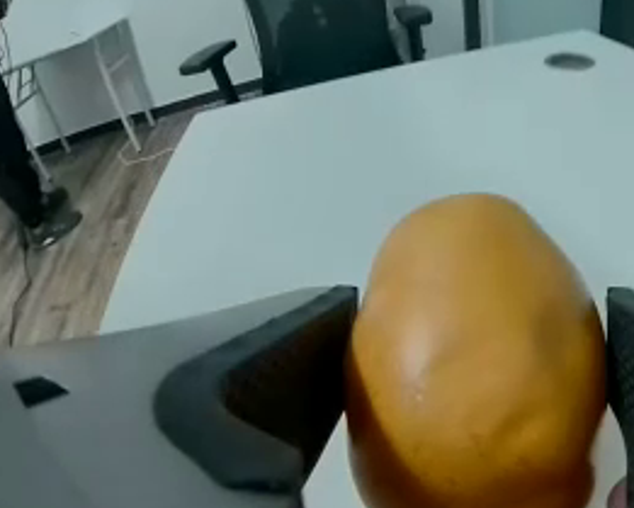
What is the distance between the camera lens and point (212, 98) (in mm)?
2627

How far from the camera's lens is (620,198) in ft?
0.670

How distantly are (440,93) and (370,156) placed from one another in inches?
5.25

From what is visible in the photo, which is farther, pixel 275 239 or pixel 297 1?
pixel 297 1

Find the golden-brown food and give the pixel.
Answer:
[474,382]

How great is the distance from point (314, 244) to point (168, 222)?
14.8cm

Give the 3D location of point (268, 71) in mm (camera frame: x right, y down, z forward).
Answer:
(-197, -583, 1198)

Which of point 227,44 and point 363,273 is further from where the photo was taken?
point 227,44

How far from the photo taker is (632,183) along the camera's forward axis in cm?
20.6

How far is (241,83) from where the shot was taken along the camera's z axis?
257.9 cm

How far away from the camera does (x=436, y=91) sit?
38.5 centimetres

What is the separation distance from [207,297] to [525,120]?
310mm

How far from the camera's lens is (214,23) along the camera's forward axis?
2277 mm

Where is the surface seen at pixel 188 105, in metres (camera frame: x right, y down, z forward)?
(-0.973, -0.970, 2.653)

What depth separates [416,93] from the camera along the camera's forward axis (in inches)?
15.42

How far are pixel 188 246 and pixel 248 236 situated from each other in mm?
53

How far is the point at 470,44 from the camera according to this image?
1455mm

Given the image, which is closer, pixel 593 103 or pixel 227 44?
pixel 593 103
